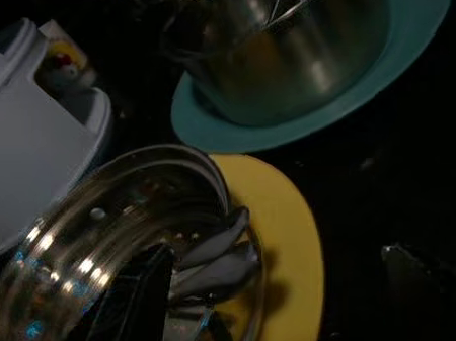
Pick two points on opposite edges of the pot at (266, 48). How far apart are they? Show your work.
True size ≈ 15.0 cm
Endpoints: (162, 48), (383, 48)
Apparent size = 383 - 162 = 221 px
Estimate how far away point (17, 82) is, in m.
0.36
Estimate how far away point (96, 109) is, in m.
0.45
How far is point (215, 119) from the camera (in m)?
0.32
